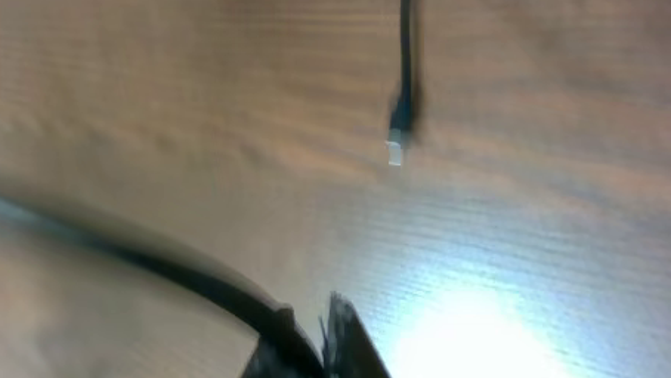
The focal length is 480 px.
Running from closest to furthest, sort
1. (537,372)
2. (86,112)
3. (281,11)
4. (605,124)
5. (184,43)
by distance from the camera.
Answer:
(605,124)
(537,372)
(281,11)
(184,43)
(86,112)

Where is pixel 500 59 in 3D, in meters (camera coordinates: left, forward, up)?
(-0.072, 0.216, 0.057)

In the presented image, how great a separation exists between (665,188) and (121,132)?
33.8cm

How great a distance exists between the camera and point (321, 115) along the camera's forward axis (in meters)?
0.266

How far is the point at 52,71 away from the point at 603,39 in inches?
16.13

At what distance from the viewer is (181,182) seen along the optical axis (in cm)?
33.1

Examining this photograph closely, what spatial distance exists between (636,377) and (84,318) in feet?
1.343

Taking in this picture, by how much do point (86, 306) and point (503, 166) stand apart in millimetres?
372

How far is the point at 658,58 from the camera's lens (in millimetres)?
188

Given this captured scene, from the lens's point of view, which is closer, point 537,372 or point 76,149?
point 537,372

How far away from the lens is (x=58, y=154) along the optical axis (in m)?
0.409

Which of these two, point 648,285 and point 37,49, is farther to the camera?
point 37,49

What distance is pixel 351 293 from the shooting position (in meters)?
0.271

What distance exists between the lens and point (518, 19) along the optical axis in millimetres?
210

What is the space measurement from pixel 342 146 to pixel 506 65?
0.091 meters

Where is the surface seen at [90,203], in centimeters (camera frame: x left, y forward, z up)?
(20.7, 39.2, -1.2)

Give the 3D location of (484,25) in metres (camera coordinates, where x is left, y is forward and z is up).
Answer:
(-0.066, 0.217, 0.073)

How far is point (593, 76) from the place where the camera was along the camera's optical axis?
0.653ft

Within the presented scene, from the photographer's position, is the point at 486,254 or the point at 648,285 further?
the point at 486,254

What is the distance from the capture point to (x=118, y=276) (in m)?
0.383

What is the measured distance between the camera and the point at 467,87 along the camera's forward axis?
224 millimetres

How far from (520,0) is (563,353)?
0.507ft

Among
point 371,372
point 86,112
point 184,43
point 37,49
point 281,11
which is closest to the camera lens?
point 371,372
